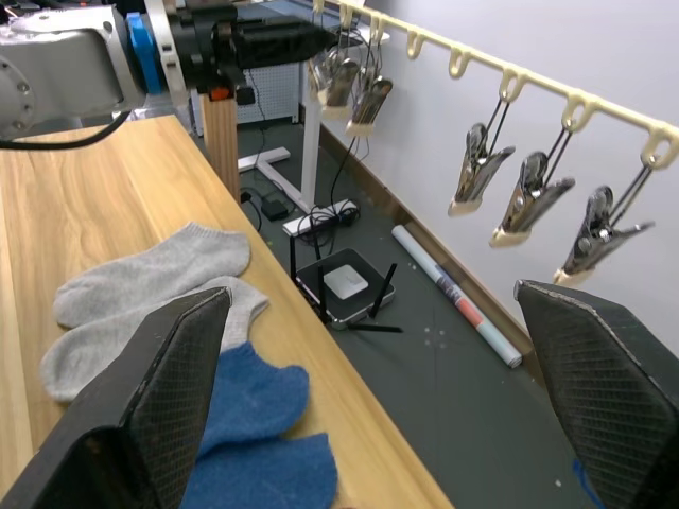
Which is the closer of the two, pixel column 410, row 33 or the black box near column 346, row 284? pixel column 410, row 33
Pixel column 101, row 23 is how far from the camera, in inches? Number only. 9.8
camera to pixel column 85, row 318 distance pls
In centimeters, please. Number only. 34.8
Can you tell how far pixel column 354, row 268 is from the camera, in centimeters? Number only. 127.9
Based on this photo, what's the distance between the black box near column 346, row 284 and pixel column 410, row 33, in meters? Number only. 0.960
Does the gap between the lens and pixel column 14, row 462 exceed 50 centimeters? No
